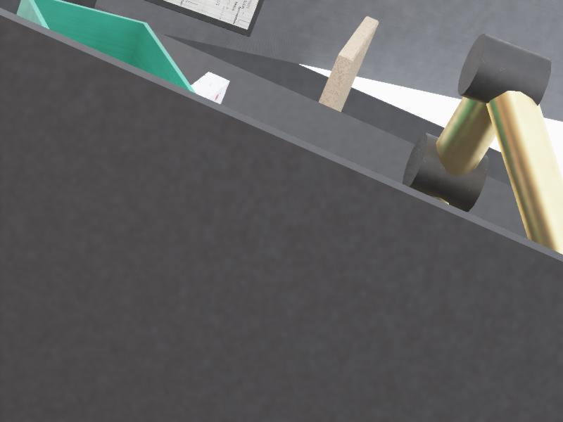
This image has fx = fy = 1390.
- the spot at pixel (103, 270)-the spot at pixel (155, 40) closer to camera: the spot at pixel (103, 270)
- the spot at pixel (214, 83)-the spot at pixel (545, 113) closer to camera: the spot at pixel (214, 83)
- distance camera to the spot at pixel (105, 27): 2.13 m
- Euclidean distance the spot at pixel (545, 113) to the spot at pixel (55, 17): 5.46 m
- distance camera to the spot at pixel (73, 27): 2.12 m
